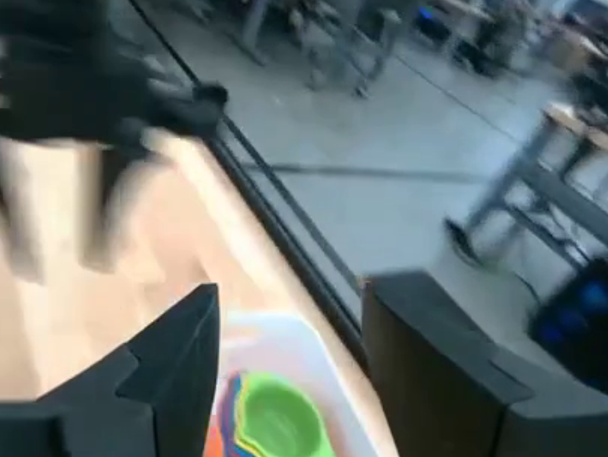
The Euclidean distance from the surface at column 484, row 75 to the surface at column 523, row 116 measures 0.73 metres.
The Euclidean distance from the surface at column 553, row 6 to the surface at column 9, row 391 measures 5.86 metres.
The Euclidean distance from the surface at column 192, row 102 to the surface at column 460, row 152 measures 4.06 metres.
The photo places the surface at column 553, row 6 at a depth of 5.04 metres.
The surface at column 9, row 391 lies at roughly 0.32 metres from the camera.
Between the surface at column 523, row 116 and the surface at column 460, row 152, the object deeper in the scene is the surface at column 523, row 116.
